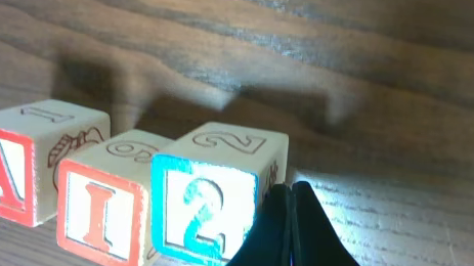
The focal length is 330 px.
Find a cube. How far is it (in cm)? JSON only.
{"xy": [19, 138], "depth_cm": 9.7}
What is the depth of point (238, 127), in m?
0.109
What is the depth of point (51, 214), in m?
0.107
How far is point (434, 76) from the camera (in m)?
0.094
